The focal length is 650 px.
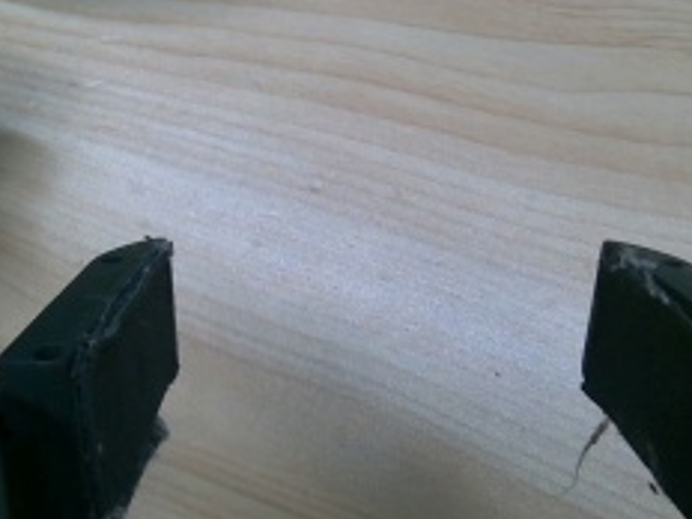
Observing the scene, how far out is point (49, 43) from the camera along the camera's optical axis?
0.549 feet

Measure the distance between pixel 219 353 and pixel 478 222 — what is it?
68mm

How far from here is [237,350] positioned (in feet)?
0.455

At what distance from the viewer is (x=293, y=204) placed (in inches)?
6.05

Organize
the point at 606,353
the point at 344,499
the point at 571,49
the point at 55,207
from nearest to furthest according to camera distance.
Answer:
the point at 606,353
the point at 344,499
the point at 55,207
the point at 571,49

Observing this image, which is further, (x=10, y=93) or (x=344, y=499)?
(x=10, y=93)

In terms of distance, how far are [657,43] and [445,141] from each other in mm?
72

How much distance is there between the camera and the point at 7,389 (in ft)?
0.215

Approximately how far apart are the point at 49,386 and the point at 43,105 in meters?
0.116

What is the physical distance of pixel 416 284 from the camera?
0.148 metres

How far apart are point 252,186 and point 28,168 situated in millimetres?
54

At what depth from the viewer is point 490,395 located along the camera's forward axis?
0.139m

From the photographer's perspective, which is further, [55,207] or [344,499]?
[55,207]

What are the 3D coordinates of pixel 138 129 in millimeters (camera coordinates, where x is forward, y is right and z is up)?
(159, -51, 32)

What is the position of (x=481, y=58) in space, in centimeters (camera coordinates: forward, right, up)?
(17.6, 3.6, 5.4)

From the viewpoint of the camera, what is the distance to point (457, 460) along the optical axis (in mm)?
133

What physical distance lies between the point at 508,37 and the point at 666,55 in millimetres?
44

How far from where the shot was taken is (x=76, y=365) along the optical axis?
67 millimetres

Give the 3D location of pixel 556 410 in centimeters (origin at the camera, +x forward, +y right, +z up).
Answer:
(13.9, 4.5, -3.2)

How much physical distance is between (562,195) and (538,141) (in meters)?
0.016

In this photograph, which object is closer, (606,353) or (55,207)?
(606,353)

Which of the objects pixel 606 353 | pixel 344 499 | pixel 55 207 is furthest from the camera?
pixel 55 207

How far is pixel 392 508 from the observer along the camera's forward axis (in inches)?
5.05
